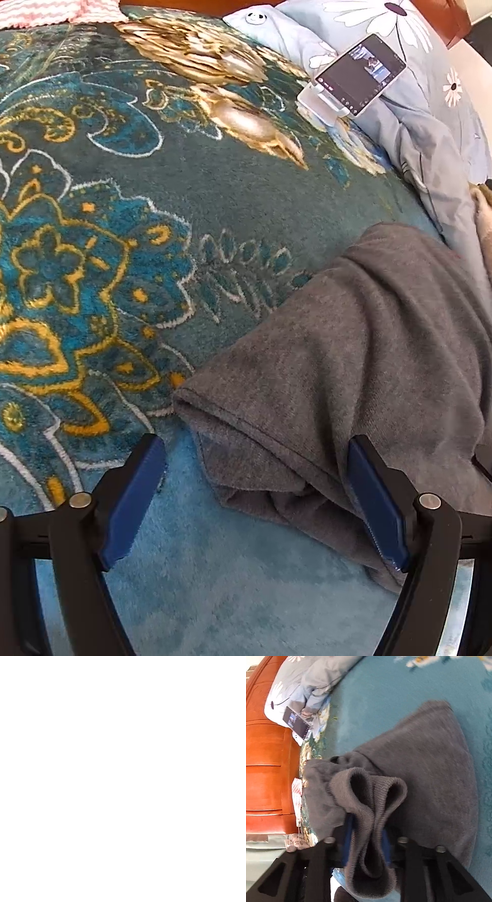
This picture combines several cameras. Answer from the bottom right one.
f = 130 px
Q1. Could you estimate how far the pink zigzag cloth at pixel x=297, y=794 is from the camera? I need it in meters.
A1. I'd say 0.585 meters.

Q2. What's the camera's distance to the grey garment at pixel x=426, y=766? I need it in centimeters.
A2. 10.2 centimeters or so.

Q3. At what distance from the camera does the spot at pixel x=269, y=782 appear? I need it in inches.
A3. Looks like 21.1 inches.

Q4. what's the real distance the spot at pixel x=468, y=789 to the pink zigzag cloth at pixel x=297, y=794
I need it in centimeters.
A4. Estimated: 68.8 centimeters.

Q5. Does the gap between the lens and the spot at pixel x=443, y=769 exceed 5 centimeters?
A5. yes

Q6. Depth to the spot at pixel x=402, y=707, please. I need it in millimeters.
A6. Maybe 135 millimeters.

